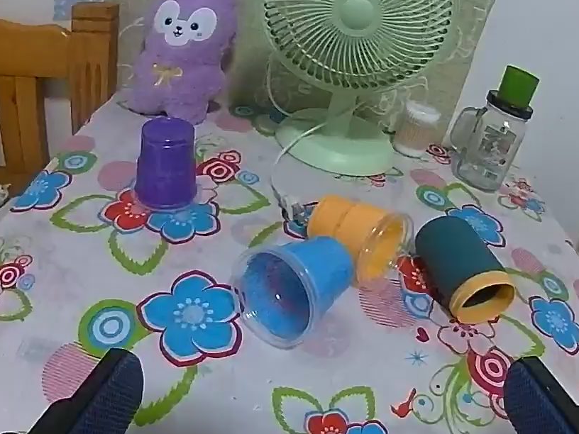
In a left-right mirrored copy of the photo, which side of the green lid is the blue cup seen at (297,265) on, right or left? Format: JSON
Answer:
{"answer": "right"}
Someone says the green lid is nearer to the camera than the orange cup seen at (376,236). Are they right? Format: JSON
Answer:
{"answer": "no"}
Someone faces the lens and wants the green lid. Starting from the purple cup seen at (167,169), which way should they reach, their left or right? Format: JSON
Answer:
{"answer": "left"}
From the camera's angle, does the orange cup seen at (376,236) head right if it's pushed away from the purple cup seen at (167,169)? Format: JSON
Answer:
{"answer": "yes"}
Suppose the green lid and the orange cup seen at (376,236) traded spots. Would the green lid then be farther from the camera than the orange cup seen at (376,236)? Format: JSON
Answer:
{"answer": "no"}
